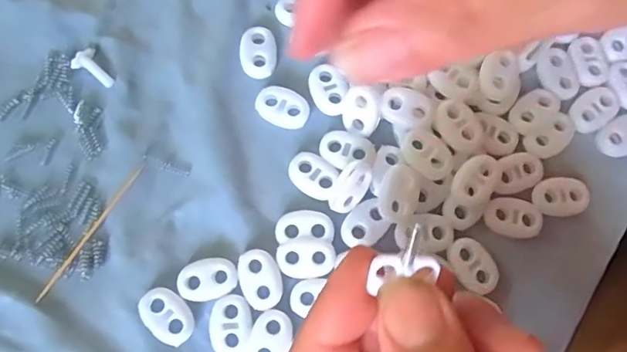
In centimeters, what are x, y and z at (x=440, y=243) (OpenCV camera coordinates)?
(4.9, 2.6, 20.2)

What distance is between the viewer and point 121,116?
0.705 ft

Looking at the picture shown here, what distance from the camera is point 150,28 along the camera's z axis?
22.6 cm

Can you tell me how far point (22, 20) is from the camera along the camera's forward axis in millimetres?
221

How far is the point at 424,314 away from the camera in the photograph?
5.03 inches

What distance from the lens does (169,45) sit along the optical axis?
22.4 centimetres

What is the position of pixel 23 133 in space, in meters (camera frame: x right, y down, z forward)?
(-0.117, -0.017, 0.212)

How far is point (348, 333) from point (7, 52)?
18.6 centimetres

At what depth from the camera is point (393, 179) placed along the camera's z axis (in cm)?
20.1

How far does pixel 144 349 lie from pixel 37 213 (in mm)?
68

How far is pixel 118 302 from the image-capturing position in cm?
19.5

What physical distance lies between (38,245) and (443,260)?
0.155m

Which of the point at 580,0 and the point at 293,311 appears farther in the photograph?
the point at 293,311

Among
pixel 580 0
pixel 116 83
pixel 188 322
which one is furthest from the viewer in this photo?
pixel 116 83

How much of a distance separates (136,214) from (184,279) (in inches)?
1.30

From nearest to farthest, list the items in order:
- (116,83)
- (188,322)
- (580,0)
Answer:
1. (580,0)
2. (188,322)
3. (116,83)

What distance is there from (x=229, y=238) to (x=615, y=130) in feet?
0.533

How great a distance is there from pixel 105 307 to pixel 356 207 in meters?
0.101

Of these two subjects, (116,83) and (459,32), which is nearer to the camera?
(459,32)

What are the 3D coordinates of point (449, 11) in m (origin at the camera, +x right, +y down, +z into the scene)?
(0.030, -0.037, 0.118)

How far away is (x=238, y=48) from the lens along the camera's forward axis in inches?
8.71

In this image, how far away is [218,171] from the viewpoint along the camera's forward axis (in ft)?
0.682

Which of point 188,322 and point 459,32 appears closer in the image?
point 459,32
